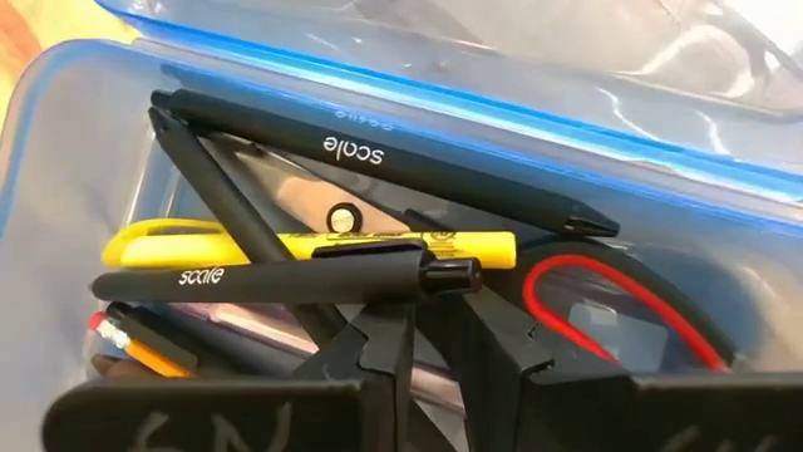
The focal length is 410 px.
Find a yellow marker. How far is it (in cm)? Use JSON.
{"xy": [134, 249], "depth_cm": 12.6}
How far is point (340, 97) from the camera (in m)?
0.130
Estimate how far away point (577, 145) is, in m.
0.115
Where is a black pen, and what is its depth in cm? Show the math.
Location: (389, 162)
Edge pixels: (175, 90), (611, 219)
Apparent size = sqrt((611 - 175)**2 + (219 - 90)**2) = 455 px
Actual size ~ 13.9 cm
Depth = focal length * actual size / apparent size = 410 * 13.9 / 455 = 12.5 cm
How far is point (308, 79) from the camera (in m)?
0.133
